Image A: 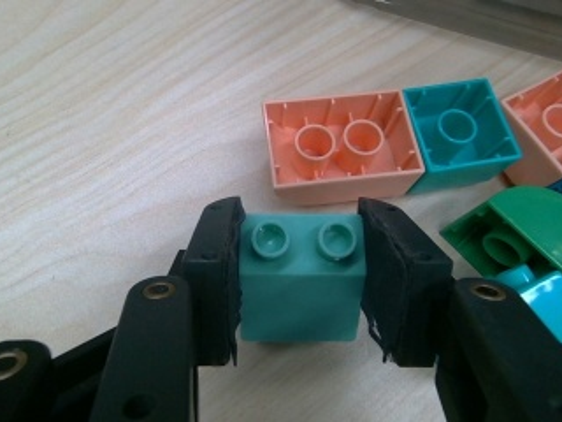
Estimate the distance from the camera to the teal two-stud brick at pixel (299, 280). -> That's 3.4 in.
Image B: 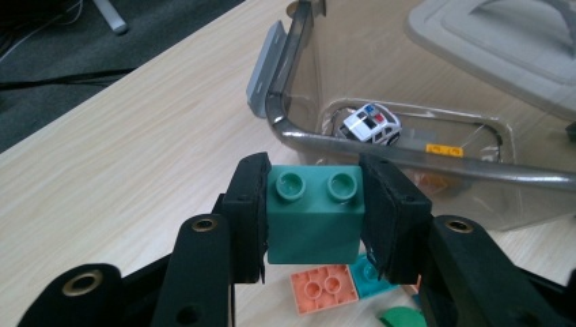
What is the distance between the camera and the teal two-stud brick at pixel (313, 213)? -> Approximately 3.7 in.
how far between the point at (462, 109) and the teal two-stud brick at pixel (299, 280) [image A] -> The distance is about 3.9 in.
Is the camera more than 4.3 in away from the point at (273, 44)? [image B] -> yes
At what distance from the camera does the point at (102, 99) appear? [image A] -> That's 5.9 in.
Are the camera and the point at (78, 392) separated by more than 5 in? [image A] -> no
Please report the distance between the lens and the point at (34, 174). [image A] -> Estimated at 5.5 in.
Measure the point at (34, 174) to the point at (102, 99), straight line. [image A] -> I get 1.6 in.
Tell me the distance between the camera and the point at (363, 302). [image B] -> About 9.5 in from the camera.
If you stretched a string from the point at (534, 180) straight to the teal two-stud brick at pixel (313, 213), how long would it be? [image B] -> That's roughly 4.9 in.
